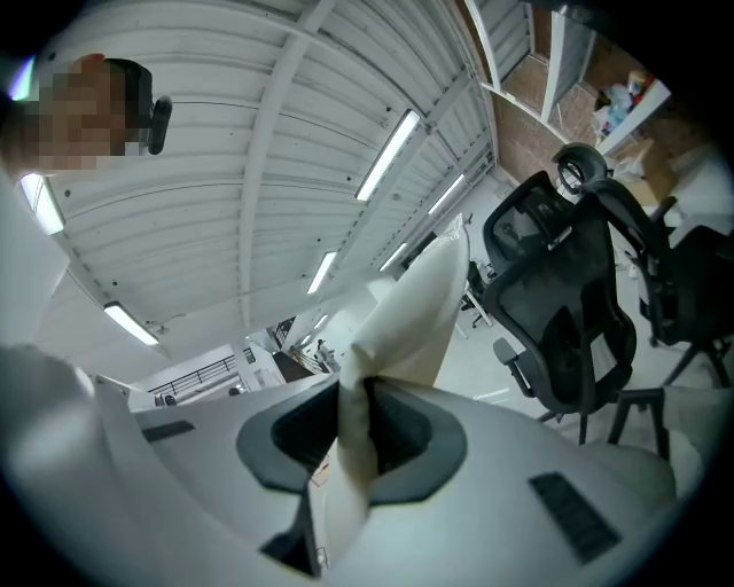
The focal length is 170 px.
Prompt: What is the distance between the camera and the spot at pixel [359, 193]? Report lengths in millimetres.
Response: Depth: 1985 mm.

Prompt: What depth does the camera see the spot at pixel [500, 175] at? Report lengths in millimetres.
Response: The camera is 3378 mm from the spot at pixel [500, 175].

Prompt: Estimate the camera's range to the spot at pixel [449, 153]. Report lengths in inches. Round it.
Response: Maybe 106 in.

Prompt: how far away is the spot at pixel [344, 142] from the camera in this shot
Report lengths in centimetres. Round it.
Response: Somewhere near 163 cm.

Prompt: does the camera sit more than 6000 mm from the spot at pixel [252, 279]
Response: No

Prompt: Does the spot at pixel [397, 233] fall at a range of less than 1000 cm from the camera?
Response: Yes

